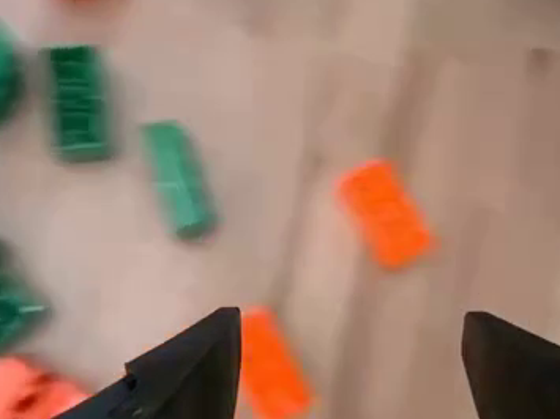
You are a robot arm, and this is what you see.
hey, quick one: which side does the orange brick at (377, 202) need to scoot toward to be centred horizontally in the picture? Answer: Left
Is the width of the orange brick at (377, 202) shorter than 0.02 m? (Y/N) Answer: N
